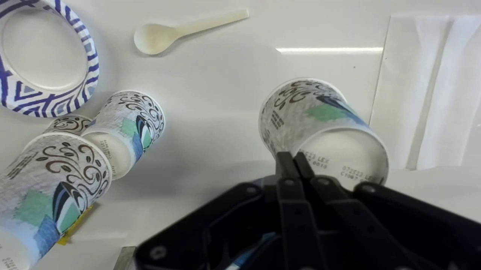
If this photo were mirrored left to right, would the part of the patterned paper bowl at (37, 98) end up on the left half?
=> No.
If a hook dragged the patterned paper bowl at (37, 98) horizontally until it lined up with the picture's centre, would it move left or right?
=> Right.
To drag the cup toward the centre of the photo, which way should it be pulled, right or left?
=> Right.
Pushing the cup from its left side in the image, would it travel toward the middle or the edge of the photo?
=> The middle.
